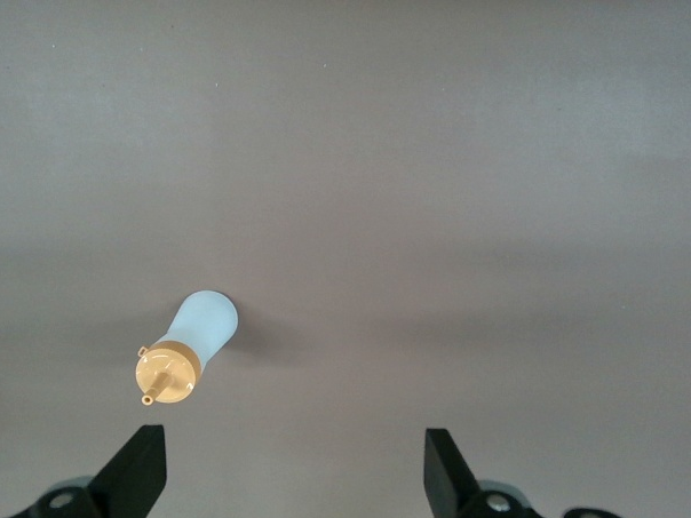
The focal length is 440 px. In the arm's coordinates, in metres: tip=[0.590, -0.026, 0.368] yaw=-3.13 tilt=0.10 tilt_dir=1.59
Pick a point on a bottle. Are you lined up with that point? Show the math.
Bottle: at (188, 344)
Going straight down, the gripper lands at: (314, 259)
Error right in the picture ≈ -0.114 m
Error up in the picture ≈ -0.053 m
Picture right, in the arm's axes = (cos(yaw), sin(yaw)) = (cos(-3.13), sin(-3.13)) = (-1.000, -0.012)
Picture up, in the arm's axes = (-sin(yaw), cos(yaw)) = (0.012, -1.000)
Move = error right × picture right + error up × picture up = -0.114 × (-1.000, -0.012) + (-0.053) × (0.012, -1.000) = (0.113, 0.054) m
Target = tip + move = (0.590, -0.026) + (0.113, 0.054) = (0.703, 0.028) m
Length of the move = √(0.113² + 0.054²) = 0.125 m
Lined up (within 0.02 m)? 0.125 ≥ 0.02, so no
